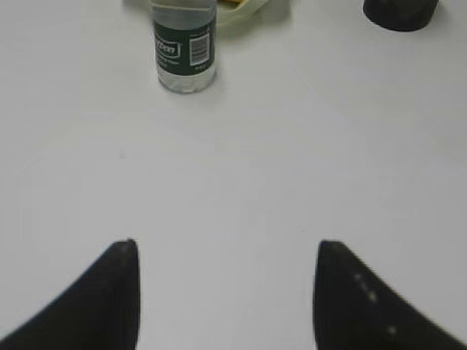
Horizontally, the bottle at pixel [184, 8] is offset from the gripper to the left.
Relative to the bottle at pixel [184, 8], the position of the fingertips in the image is lower.
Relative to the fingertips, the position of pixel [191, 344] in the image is lower.
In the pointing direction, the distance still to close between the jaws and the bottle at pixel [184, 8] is 35cm.
